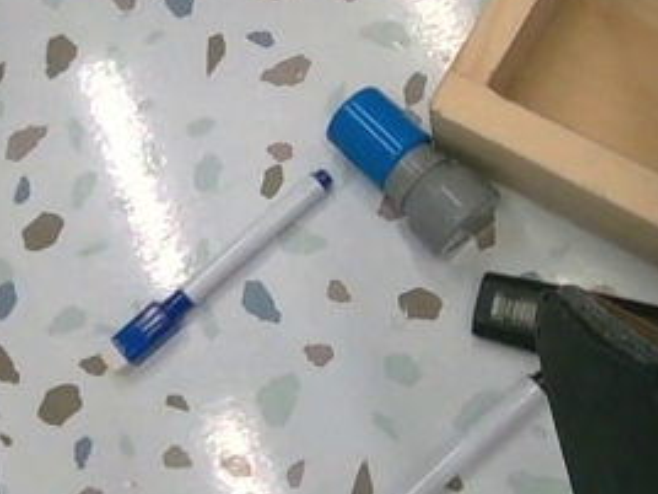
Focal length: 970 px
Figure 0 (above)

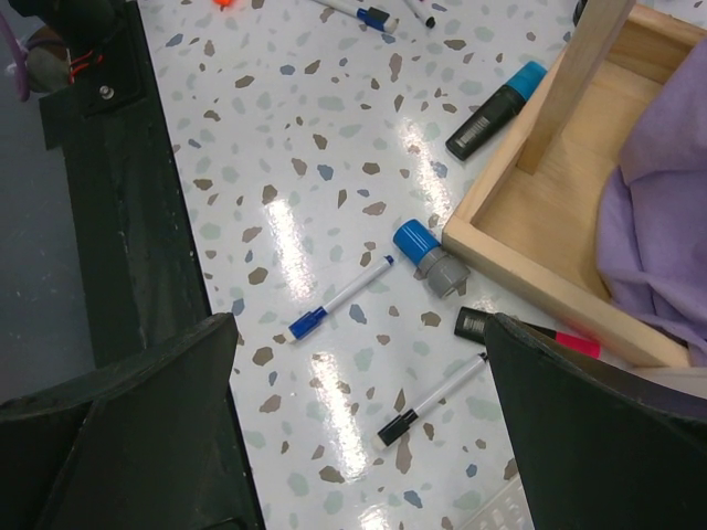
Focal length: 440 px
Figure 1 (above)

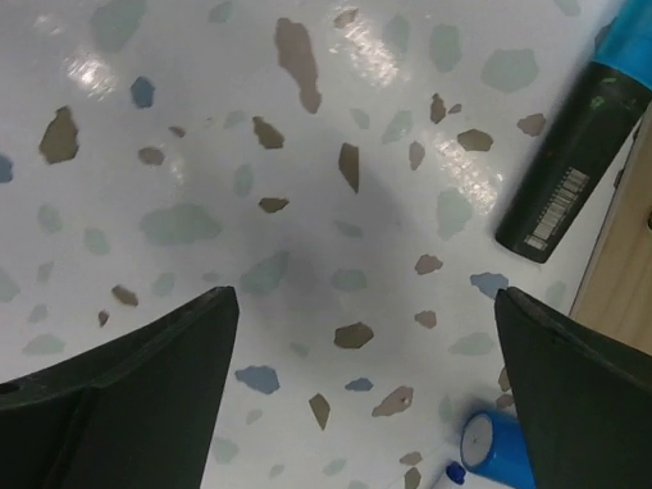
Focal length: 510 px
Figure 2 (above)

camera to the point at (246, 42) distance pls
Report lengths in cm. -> 16.6 cm.
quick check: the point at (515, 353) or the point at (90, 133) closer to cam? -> The point at (515, 353).
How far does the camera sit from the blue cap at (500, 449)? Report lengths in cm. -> 20.3 cm.
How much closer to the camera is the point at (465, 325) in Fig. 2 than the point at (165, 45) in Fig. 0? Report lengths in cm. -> 19.1 cm.
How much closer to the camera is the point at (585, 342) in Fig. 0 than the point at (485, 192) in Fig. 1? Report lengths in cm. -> 18.7 cm.
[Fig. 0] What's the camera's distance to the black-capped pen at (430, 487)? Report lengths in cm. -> 34.7 cm.
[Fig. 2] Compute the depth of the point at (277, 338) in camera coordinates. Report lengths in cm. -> 20.4 cm.
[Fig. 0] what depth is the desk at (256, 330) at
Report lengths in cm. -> 37.2 cm.
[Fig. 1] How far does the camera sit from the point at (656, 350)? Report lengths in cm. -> 27.8 cm.
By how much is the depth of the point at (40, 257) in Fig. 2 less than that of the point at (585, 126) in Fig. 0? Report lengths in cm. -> 17.9 cm.
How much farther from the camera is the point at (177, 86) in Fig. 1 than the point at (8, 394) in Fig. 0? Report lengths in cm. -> 6.7 cm.
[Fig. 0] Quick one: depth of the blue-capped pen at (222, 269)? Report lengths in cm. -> 37.2 cm.
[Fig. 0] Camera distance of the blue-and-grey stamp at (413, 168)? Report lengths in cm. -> 34.7 cm.
